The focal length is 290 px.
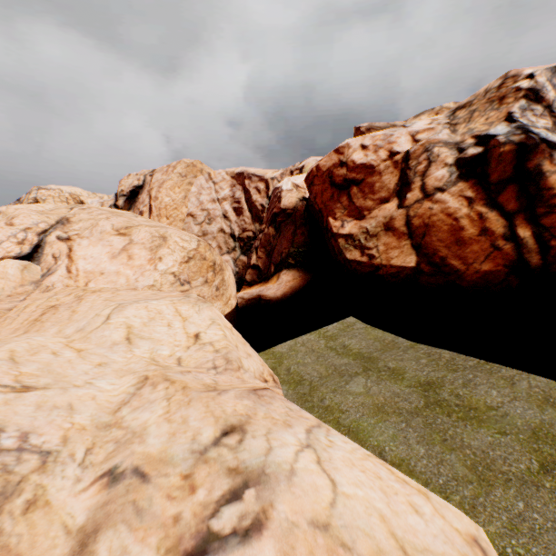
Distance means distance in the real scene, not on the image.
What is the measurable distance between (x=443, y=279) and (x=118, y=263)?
2348cm

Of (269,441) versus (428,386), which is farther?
(428,386)

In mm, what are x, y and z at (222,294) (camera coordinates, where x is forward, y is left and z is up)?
(23546, 4497, -1358)

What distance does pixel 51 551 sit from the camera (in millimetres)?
3676

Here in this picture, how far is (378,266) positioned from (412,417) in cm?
1583

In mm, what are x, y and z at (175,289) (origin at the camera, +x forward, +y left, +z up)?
(20234, 7061, -787)

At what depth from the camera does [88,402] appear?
670cm

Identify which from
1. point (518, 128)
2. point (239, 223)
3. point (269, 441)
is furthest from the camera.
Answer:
point (239, 223)

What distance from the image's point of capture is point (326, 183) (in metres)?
27.4

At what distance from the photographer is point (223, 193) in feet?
185

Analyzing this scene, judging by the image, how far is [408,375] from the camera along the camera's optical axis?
1066 centimetres

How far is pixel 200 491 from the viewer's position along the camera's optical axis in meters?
4.47

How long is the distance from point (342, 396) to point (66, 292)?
14878 mm

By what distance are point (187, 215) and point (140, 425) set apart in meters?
56.5

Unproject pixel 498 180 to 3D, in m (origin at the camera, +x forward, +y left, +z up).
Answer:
(19.19, -14.67, 6.50)

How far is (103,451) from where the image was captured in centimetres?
539

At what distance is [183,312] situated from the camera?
12.3 m

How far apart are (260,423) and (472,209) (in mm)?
21123

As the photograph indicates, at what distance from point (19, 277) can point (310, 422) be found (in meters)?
23.1

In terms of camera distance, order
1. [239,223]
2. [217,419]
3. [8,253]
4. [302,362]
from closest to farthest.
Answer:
[217,419] < [302,362] < [8,253] < [239,223]

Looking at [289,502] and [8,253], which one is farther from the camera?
[8,253]

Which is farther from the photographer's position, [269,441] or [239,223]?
[239,223]

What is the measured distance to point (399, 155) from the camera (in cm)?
2350
